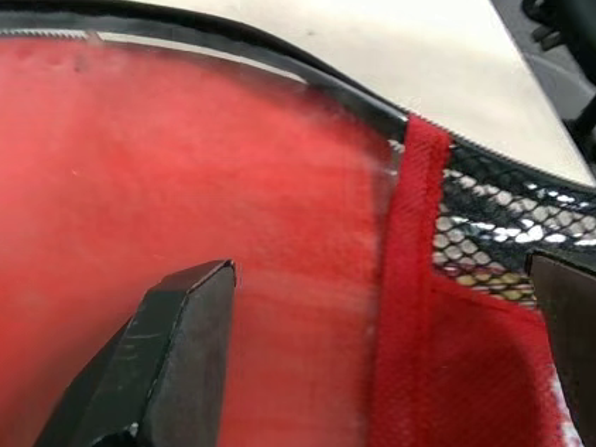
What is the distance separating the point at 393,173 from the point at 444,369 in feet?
0.156

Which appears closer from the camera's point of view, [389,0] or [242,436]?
[242,436]

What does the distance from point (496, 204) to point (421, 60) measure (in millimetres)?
108

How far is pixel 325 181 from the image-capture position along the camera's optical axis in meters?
0.128

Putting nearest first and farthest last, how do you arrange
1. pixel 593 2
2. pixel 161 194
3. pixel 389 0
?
pixel 161 194
pixel 389 0
pixel 593 2

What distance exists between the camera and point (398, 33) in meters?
0.223

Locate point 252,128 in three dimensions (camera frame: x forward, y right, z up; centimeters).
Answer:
(13.6, -1.1, 2.3)

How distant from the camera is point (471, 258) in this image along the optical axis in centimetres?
11.7

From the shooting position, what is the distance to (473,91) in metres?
0.207

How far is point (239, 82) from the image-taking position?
143mm

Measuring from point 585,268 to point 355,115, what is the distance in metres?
0.070

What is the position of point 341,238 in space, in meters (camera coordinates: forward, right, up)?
(0.121, 0.009, -0.003)

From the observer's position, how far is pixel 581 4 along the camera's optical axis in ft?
2.855

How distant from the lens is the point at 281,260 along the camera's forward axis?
11.7 centimetres

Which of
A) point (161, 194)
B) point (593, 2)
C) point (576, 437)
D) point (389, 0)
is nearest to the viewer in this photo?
point (576, 437)

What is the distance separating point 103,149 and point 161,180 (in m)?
0.016

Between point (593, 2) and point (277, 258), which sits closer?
point (277, 258)

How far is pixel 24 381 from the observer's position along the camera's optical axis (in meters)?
0.092

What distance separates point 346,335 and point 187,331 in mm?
42

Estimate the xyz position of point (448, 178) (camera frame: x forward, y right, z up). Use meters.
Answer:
(0.125, 0.034, 0.010)

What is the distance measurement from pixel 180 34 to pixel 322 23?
3.21 inches

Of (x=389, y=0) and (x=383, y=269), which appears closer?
(x=383, y=269)

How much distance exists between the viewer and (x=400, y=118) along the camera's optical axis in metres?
0.138
